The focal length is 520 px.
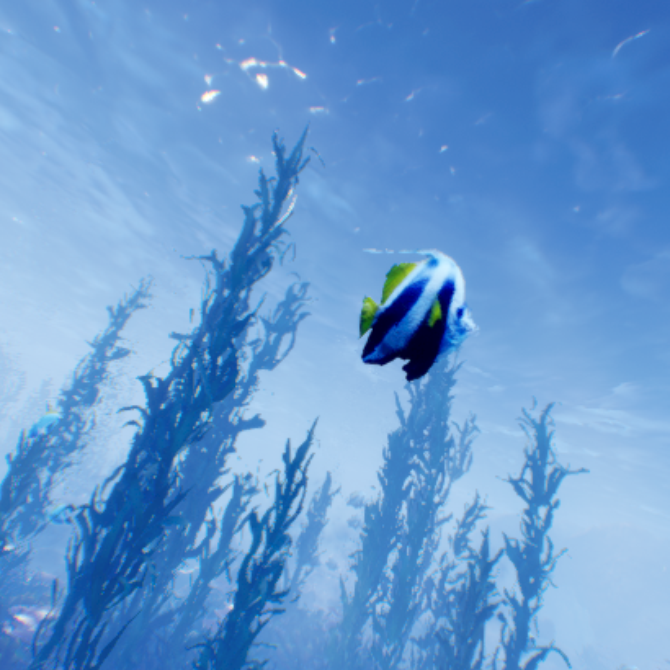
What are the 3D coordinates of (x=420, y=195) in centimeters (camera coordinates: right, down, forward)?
(240, -371, 1431)

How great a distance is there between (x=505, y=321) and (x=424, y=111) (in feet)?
30.9

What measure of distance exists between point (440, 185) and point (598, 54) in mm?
5003

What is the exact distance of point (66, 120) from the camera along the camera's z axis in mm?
17456

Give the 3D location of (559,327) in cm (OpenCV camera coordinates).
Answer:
(803, -21, 1789)

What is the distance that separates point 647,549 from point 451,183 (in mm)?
28814

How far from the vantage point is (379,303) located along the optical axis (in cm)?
2128

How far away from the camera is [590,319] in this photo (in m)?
16.7

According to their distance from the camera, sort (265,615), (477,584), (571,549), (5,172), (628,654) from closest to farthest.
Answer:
(477,584) → (265,615) → (5,172) → (628,654) → (571,549)

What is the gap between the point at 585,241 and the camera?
529 inches

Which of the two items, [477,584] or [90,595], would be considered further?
[477,584]

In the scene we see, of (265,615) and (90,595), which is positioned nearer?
(90,595)

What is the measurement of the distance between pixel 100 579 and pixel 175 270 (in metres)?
21.5

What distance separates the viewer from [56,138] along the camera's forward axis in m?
18.7

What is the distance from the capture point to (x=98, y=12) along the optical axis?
12.9m

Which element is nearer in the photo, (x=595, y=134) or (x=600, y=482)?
(x=595, y=134)

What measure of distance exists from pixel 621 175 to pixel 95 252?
2421 centimetres

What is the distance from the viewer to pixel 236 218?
62.9 ft

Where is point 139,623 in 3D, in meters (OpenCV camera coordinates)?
(-3.10, 4.68, 8.41)

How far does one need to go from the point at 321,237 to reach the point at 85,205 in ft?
34.9

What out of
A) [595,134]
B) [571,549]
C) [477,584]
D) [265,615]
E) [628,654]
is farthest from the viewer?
[571,549]

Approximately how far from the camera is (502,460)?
39004mm

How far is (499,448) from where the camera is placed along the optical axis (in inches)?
1422
